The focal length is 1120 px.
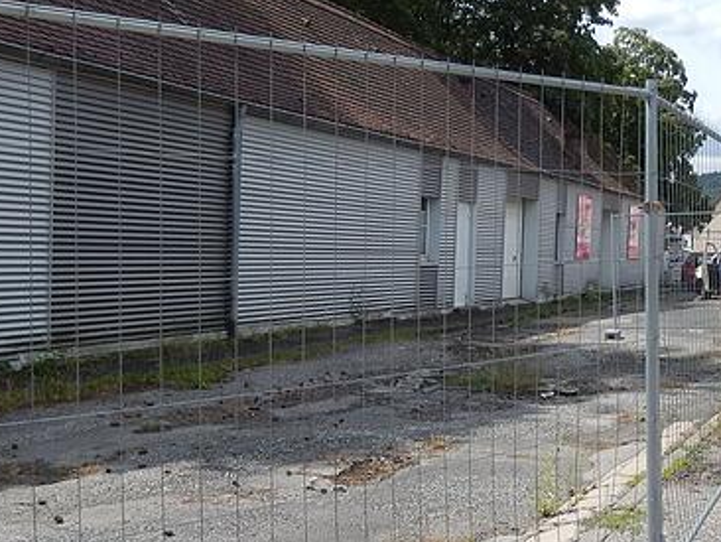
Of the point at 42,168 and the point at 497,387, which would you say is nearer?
the point at 42,168

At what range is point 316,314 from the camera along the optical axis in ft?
12.9

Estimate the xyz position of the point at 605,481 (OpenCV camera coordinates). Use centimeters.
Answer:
(170, 146, 761)

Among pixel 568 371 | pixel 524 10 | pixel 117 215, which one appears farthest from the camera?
pixel 524 10

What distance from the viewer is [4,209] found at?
4044 mm

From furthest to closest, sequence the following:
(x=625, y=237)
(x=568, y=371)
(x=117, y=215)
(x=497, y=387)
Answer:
(x=497, y=387) > (x=568, y=371) > (x=625, y=237) > (x=117, y=215)

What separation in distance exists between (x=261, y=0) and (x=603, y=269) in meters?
17.3

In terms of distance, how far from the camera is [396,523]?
21.7ft

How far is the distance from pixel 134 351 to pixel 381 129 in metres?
1.22

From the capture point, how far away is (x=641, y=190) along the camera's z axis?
505cm

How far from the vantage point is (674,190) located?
551cm

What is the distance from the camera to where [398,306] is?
13.6ft

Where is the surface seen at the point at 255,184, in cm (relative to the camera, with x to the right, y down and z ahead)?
(-38, -32, 415)

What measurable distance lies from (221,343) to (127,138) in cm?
81

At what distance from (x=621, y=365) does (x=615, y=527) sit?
945 millimetres

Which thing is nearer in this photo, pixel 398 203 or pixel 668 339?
pixel 398 203

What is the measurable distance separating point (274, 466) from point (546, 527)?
8.41 ft

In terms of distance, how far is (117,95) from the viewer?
12.5ft

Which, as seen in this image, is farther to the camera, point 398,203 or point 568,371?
point 568,371

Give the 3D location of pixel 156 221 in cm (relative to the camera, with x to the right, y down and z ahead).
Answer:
(-70, -17, 390)

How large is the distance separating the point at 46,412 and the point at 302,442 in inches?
80.7

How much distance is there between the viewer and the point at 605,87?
461cm

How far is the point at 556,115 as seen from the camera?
5151 mm
